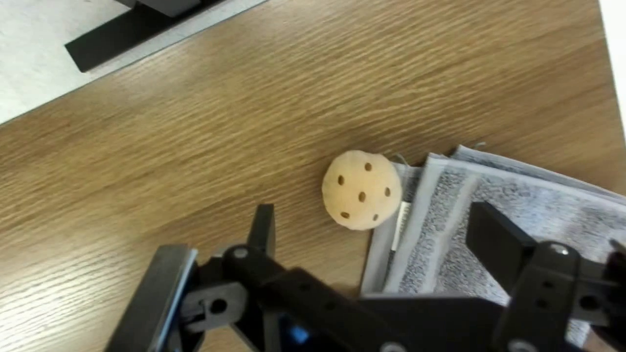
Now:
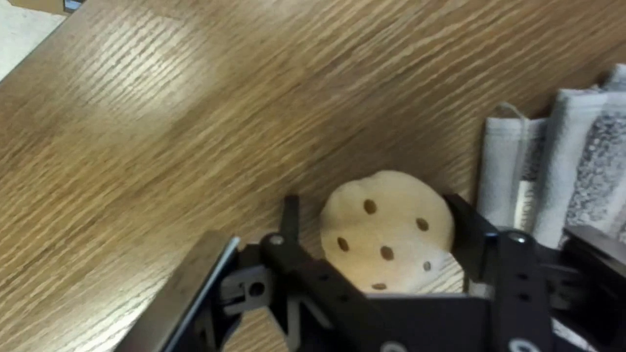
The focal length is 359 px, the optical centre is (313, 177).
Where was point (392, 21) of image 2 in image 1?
[345, 94]
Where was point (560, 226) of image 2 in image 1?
[418, 230]
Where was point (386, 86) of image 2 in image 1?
[335, 130]
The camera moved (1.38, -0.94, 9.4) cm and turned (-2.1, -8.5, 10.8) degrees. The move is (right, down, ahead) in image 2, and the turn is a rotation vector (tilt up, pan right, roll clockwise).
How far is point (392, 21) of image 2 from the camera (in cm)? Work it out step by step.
Same point in image 1: (345, 94)
Lens distortion: small
Without the rotation = (345, 94) rotated by (2.1, 8.5, -10.8) degrees = (382, 68)
Parallax in y = 68 − 21 = 47 px
Pixels from centre = 68 − 177 = -109 px
Depth = (focal length × move down − pixels from centre × move ahead) ÷ parallax = (359 × (-0.94) − (-109) × 9.4) ÷ 47 = (-337.46 − (-1024.6)) ÷ 47 = 687.14 ÷ 47 = 14.6 cm
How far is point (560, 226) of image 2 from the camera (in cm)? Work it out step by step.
Same point in image 1: (418, 230)
Lens distortion: small
Without the rotation = (418, 230) rotated by (2.1, 8.5, -10.8) degrees = (486, 192)
Parallax in x = 486 − 560 = -74 px
Pixels from centre = 486 − 313 = 173 px
Depth = (focal length × move right − pixels from centre × move ahead) ÷ parallax = (359 × 1.38 − 173 × 9.4) ÷ (-74) = (495.42 − 1626.2) ÷ (-74) = -1130.78 ÷ (-74) = 15.3 cm
